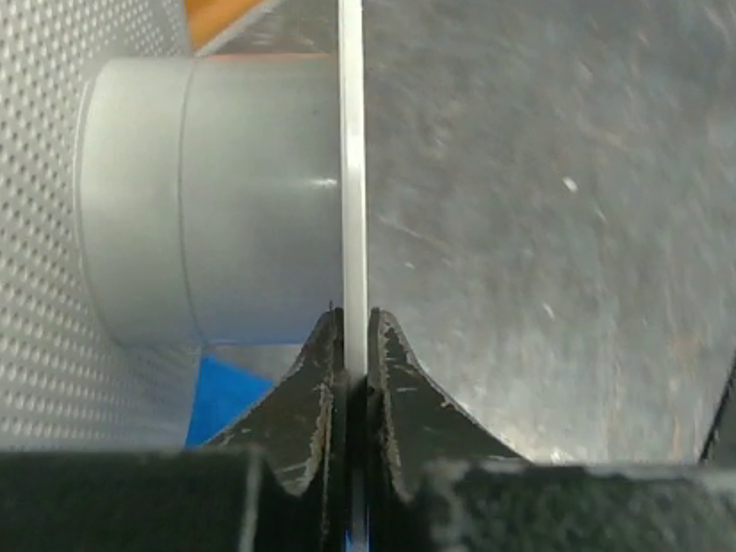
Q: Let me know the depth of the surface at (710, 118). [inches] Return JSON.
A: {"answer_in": 21.1}
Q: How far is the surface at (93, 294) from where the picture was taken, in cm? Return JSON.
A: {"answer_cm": 16.7}
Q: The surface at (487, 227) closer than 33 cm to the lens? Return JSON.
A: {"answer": false}
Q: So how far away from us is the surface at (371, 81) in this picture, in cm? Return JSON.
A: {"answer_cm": 51.4}
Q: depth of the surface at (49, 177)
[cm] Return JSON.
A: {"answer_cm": 14.8}
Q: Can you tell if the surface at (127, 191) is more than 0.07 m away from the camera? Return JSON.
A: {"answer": true}
